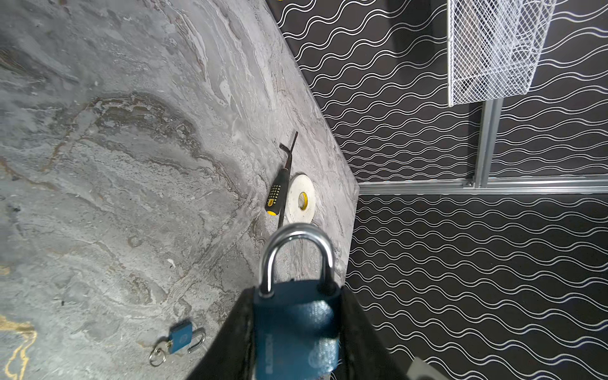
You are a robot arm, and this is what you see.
In this photo, does the blue padlock @ (x=296, y=328) lie less than 3 centimeters from the point the shot was taken from? No.
What depth does the camera see the spot at (x=99, y=152) at? ~21.3 centimeters.
At what distance from the camera does the spot at (x=182, y=126) appear? ~28.5 centimeters.
Pick the farther one: the spot at (x=449, y=199) or the spot at (x=352, y=18). The spot at (x=449, y=199).
Which sits in front relative to the camera, the spot at (x=83, y=328) or the spot at (x=168, y=31)? The spot at (x=83, y=328).
The spot at (x=502, y=268): less than 89 centimeters from camera? Yes.
